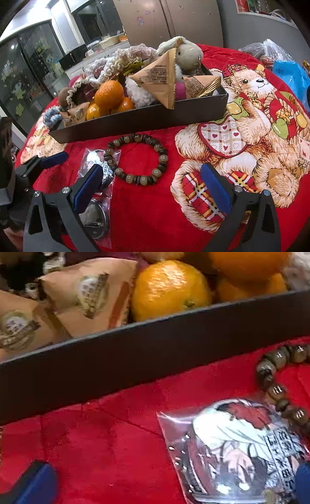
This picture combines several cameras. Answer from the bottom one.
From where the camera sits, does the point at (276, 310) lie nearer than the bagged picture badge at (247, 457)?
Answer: No.
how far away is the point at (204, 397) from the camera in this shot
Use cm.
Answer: Its depth is about 13.6 centimeters.
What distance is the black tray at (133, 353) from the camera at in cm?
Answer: The black tray at (133, 353) sits about 12.1 centimeters away.
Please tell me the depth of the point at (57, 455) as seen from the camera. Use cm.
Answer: Depth: 11.8 centimeters.
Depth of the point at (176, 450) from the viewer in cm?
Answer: I'd estimate 11.9 centimeters.
